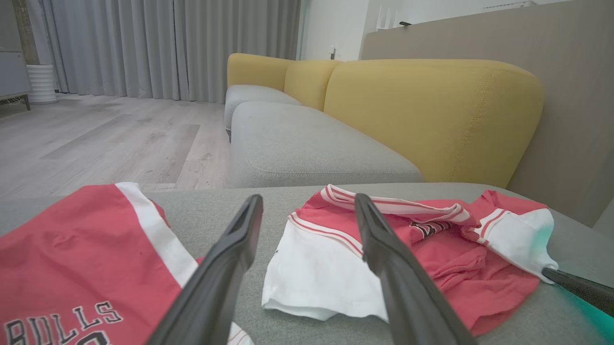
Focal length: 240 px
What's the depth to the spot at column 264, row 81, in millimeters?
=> 2544
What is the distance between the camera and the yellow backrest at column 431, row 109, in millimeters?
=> 757
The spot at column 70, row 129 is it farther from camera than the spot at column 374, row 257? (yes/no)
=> yes
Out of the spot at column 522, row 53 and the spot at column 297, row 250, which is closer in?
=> spot at column 297, row 250
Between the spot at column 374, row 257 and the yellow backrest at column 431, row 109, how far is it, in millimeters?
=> 820
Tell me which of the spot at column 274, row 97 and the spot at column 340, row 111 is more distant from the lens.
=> spot at column 274, row 97
